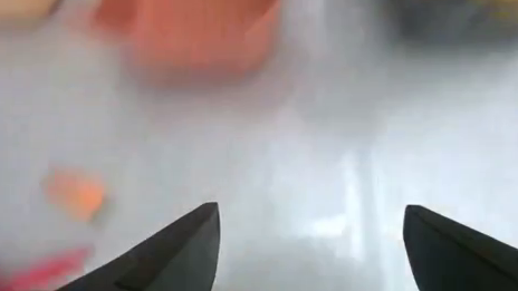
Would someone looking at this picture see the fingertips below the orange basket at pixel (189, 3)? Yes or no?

yes

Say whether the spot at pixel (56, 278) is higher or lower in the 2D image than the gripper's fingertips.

lower

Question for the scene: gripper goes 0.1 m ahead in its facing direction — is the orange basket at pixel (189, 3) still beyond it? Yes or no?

yes

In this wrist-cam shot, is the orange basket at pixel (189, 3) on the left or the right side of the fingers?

left

